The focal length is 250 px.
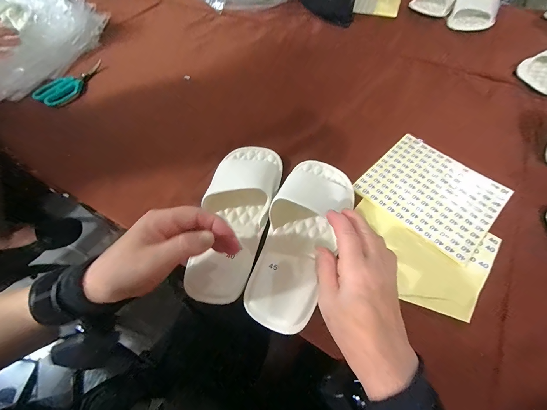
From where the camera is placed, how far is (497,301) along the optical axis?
28.4cm

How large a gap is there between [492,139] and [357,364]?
1.449 feet

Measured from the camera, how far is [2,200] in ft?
1.75

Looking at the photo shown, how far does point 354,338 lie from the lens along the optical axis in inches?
8.05

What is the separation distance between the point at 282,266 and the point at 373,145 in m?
0.27

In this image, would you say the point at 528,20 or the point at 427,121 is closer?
the point at 427,121

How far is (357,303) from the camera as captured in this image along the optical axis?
0.20m

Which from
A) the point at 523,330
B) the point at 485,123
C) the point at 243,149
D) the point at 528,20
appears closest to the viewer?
the point at 523,330

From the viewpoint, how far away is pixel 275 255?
305mm

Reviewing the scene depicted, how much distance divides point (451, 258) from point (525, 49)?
575mm

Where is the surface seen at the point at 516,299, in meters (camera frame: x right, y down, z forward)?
(0.273, 0.106, 0.282)

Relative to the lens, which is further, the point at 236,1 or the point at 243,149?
the point at 236,1

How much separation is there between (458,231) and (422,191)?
7.0 centimetres

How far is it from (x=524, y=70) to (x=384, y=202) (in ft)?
1.48

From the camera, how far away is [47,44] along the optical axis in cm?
58.3

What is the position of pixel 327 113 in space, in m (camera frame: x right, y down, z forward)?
(0.104, -0.176, 0.484)

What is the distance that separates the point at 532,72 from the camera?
49.5cm

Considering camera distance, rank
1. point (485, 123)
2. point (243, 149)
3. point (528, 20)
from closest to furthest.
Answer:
point (243, 149) → point (485, 123) → point (528, 20)

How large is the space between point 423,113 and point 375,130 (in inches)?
3.99

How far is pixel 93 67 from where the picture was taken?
0.57 meters

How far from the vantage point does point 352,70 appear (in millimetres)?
548

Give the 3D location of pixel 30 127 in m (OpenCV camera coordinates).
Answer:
(-0.483, -0.154, 0.501)

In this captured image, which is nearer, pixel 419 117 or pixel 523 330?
pixel 523 330
